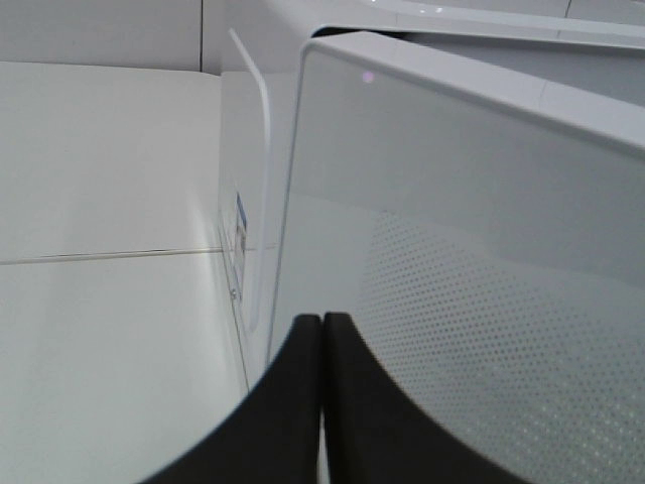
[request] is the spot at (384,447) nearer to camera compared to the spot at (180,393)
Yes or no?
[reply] Yes.
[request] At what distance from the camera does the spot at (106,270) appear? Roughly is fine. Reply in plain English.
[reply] Measured from the camera, the spot at (106,270) is 47 centimeters away.
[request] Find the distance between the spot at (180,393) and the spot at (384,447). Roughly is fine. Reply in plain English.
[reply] The straight-line distance between the spot at (180,393) and the spot at (384,447) is 34 centimeters.
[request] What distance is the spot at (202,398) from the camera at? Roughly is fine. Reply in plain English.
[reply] The camera is separated from the spot at (202,398) by 37 centimeters.
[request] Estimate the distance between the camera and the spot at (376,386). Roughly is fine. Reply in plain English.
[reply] The spot at (376,386) sits 9 centimeters from the camera.
